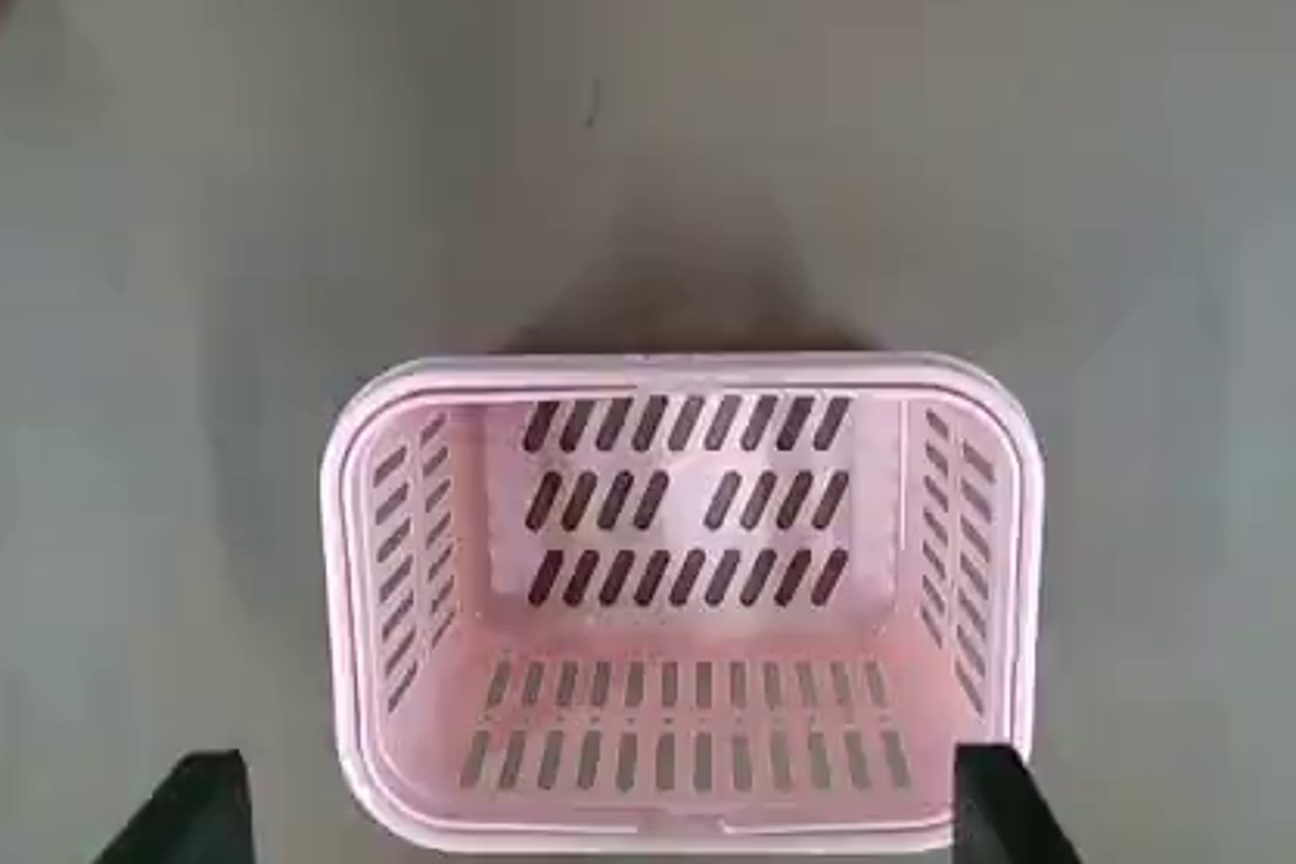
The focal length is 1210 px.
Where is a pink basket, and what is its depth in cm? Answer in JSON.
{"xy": [663, 604], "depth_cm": 62.4}
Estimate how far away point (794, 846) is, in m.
0.477
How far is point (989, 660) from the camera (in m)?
0.488
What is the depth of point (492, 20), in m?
0.577
